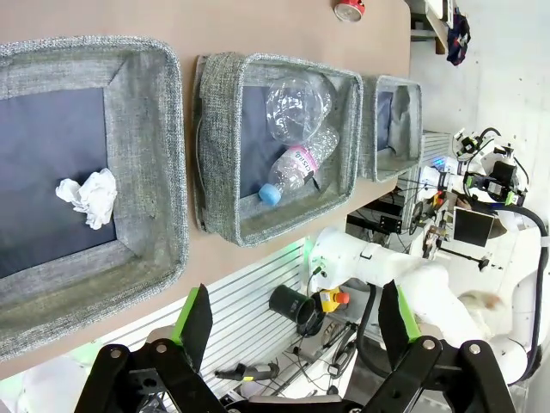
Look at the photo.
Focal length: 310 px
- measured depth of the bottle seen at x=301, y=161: 45.3 cm.
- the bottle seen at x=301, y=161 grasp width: 5.3 cm.
